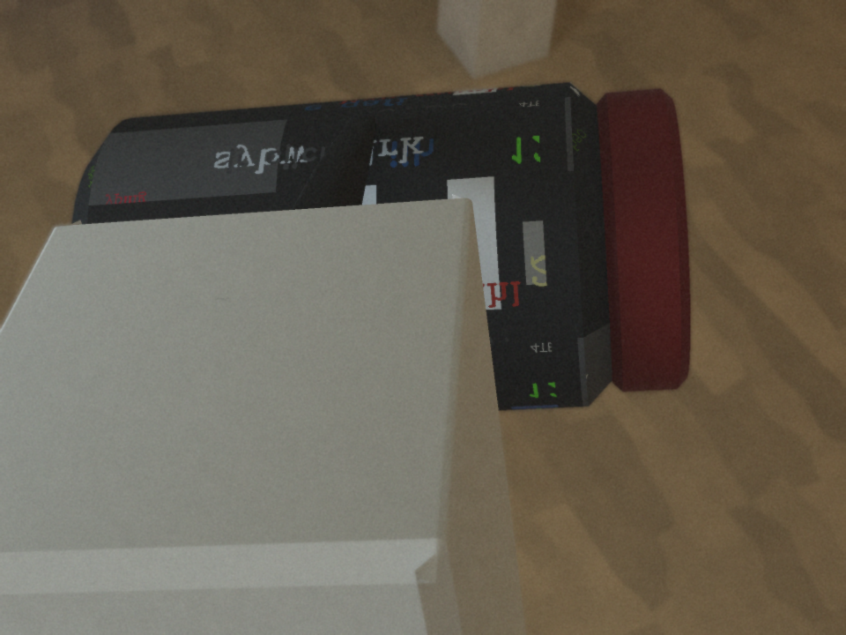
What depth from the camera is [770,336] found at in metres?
1.782

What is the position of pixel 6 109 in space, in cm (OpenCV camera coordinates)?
(-66.4, -33.1, 200.3)

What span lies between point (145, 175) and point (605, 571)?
137.3 cm

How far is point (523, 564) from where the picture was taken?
1546 mm

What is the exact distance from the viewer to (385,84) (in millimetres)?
2078

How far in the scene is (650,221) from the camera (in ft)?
0.748

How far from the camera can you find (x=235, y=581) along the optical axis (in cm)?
11.6

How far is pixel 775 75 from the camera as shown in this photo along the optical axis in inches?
83.94

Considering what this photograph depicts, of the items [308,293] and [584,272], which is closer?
[308,293]

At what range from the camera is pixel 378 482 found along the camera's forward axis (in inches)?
4.72

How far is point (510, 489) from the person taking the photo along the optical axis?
161.1 cm

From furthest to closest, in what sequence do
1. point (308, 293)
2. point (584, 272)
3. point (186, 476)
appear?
point (584, 272), point (308, 293), point (186, 476)

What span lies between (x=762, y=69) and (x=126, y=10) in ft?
3.595

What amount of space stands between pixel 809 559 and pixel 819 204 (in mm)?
625

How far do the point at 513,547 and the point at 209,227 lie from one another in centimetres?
7.0

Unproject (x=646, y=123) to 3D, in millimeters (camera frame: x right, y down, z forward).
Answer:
(42, -37, 236)

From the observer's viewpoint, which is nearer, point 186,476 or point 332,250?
point 186,476

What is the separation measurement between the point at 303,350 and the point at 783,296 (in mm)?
1776

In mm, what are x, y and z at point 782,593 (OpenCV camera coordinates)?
(439, 336, 1536)

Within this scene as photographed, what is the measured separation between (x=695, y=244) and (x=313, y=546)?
1.824 metres

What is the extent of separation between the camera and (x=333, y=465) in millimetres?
122

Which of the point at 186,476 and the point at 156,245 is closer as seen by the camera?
the point at 186,476

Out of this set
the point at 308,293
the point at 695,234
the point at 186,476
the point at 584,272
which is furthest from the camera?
the point at 695,234
